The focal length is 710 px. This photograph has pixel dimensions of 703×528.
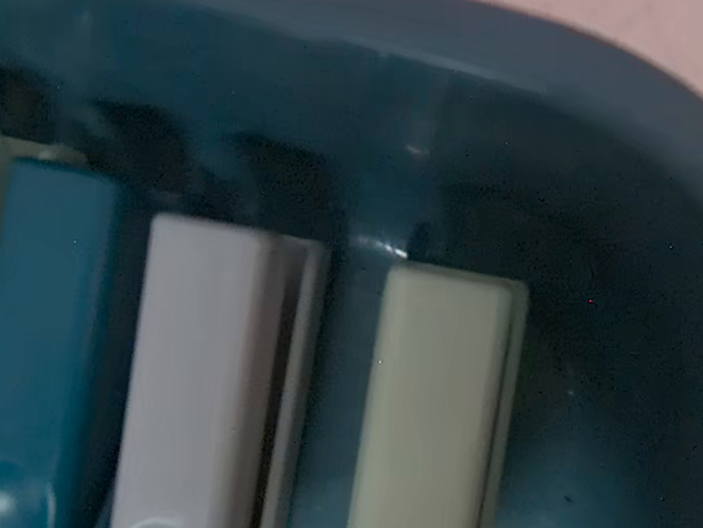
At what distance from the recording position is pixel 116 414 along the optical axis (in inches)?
5.28

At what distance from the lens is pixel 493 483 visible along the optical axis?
4.59 inches

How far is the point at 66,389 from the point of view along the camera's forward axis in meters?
0.129

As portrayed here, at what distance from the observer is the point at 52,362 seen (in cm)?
12.9

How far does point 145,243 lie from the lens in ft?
0.439

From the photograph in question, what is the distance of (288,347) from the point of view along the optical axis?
135mm

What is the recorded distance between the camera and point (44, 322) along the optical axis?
0.130 meters
